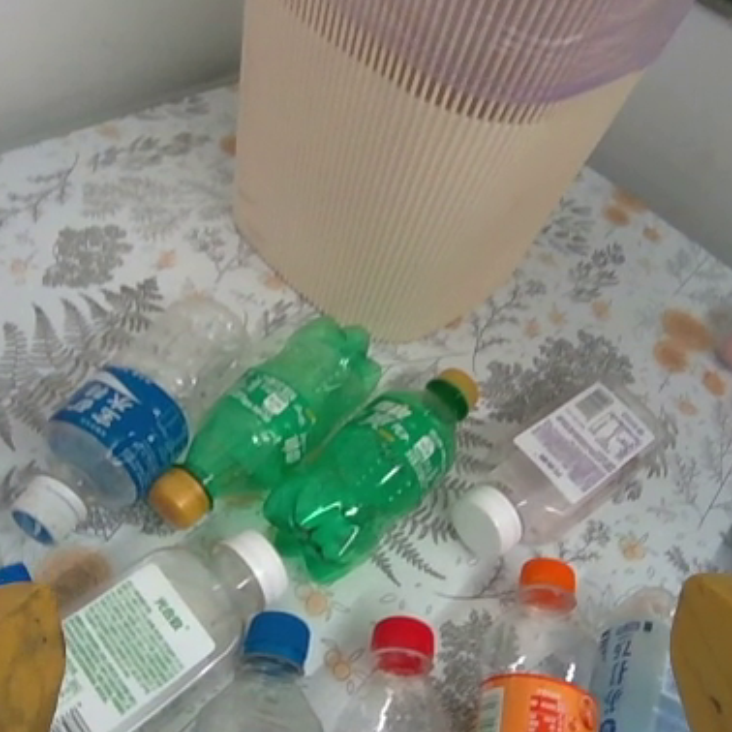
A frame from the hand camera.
[request] To bring the bottle @ column 289, row 401 horizontally closer to the barcode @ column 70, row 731, is moving it leftward in the image the wrong way?
[reply] no
[request] After trading the spots of the barcode and the bottle @ column 289, row 401, which way would the barcode have moved in the picture, left or right?
[reply] right
[request] Reading the photo as a north-up map, which of the bottle @ column 289, row 401 or the barcode would you reach first when walking in from its northern edge?
[reply] the bottle
